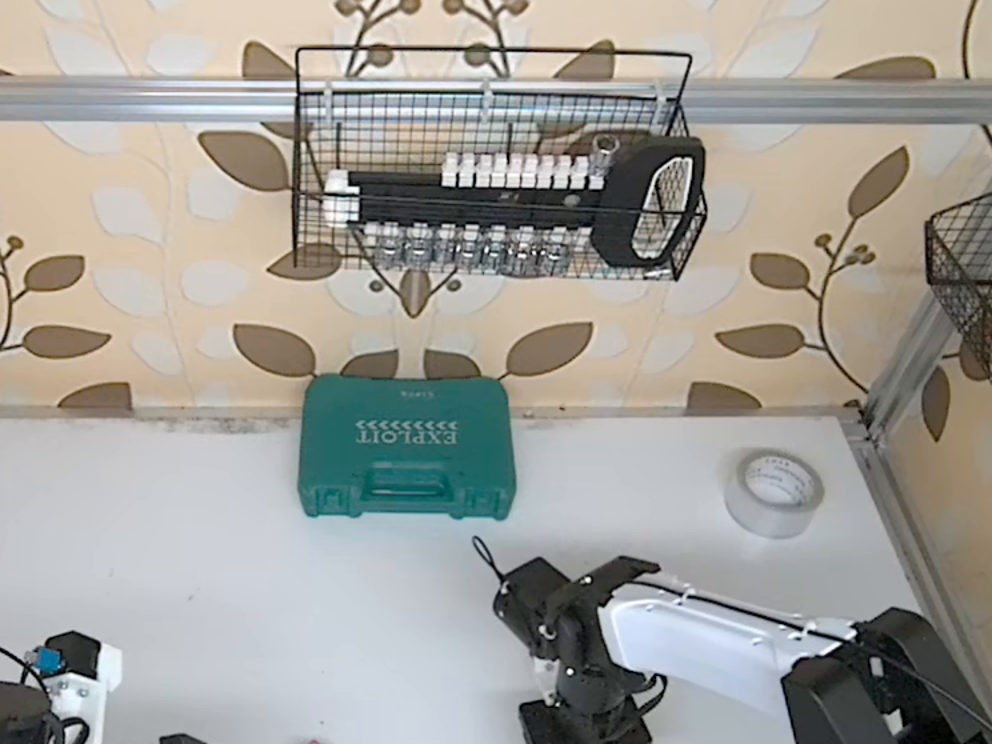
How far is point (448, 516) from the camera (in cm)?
112.1
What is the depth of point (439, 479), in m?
1.110
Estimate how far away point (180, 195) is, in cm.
102.9
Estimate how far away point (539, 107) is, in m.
0.921
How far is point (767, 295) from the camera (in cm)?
112.0
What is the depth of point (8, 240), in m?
1.079
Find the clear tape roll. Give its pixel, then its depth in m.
(770, 492), 1.143 m
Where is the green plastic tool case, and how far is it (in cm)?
(370, 447), 114.1 cm
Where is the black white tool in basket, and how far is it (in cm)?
(636, 200), 84.8 cm
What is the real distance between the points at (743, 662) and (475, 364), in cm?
68.4
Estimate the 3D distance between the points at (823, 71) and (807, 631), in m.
0.622
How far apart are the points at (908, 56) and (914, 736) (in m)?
0.690
